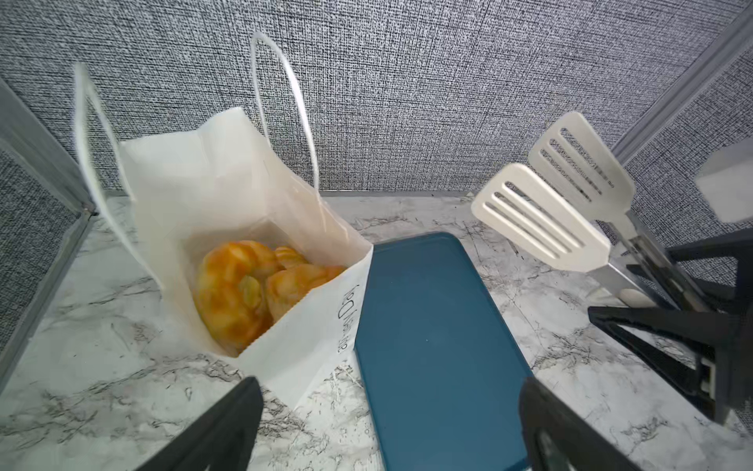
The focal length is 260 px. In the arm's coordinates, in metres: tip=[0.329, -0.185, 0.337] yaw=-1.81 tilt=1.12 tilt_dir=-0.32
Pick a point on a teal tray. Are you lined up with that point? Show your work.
Teal tray: at (431, 326)
Where the gripper would land if lowered straight down: (341, 438)
Gap right in the picture ≈ 0.140 m
Gap up in the picture ≈ 0.147 m
Picture right, in the arm's axes = (cos(yaw), sin(yaw)) = (cos(-1.81), sin(-1.81)) = (-0.237, -0.972)
Picture up, in the arm's axes = (-sin(yaw), cos(yaw)) = (0.972, -0.237)
Move = gap right · picture right + gap up · picture up = 0.140 · (-0.237, -0.972) + 0.147 · (0.972, -0.237) = (0.110, -0.171) m
Goal = tip + move = (0.329, -0.185) + (0.110, -0.171) = (0.439, -0.356) m
Distance to move = √(0.110² + (-0.171)²) = 0.203 m
Lined up (within 0.02 m)? 0.203 ≥ 0.02, so no
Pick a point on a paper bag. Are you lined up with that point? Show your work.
Paper bag: at (293, 339)
Where the gripper would land if lowered straight down: (341, 438)
Gap right in the picture ≈ -0.051 m
Gap up in the picture ≈ 0.047 m
Picture right, in the arm's axes = (cos(yaw), sin(yaw)) = (cos(-1.81), sin(-1.81)) = (-0.237, -0.972)
Picture up, in the arm's axes = (-sin(yaw), cos(yaw)) = (0.972, -0.237)
Move = gap right · picture right + gap up · picture up = -0.051 · (-0.237, -0.972) + 0.047 · (0.972, -0.237) = (0.058, 0.038) m
Goal = tip + move = (0.329, -0.185) + (0.058, 0.038) = (0.387, -0.147) m
Distance to move = √(0.058² + 0.038²) = 0.069 m
Lined up (within 0.02 m)? 0.069 ≥ 0.02, so no
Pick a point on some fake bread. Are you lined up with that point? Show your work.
Fake bread: at (244, 285)
Where the gripper would land if lowered straight down: (341, 438)
Gap right in the picture ≈ -0.114 m
Gap up in the picture ≈ 0.107 m
Picture right, in the arm's axes = (cos(yaw), sin(yaw)) = (cos(-1.81), sin(-1.81)) = (-0.237, -0.972)
Picture up, in the arm's axes = (-sin(yaw), cos(yaw)) = (0.972, -0.237)
Move = gap right · picture right + gap up · picture up = -0.114 · (-0.237, -0.972) + 0.107 · (0.972, -0.237) = (0.131, 0.085) m
Goal = tip + move = (0.329, -0.185) + (0.131, 0.085) = (0.460, -0.100) m
Distance to move = √(0.131² + 0.085²) = 0.156 m
Lined up (within 0.02 m)? 0.156 ≥ 0.02, so no
